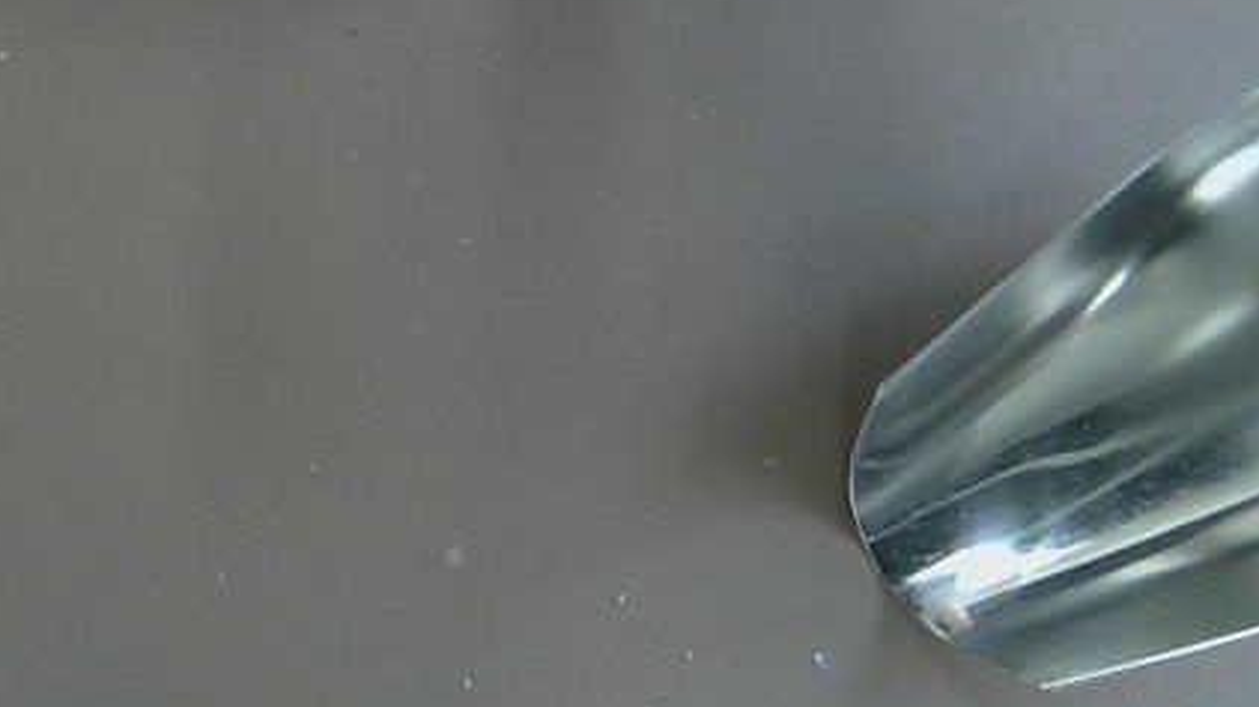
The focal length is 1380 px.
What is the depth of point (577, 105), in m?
0.308
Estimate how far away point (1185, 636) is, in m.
0.288
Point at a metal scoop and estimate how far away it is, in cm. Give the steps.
Location: (1173, 442)
Endpoints: (1122, 185), (1252, 632)
Size in the image = sqrt((1252 - 1122)**2 + (632 - 185)**2) = 466 px
Physical size ~ 9.8 cm
Depth = focal length * physical size / size in the image = 1380 * 9.8 / 466 = 29.0 cm
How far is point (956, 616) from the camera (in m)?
0.291
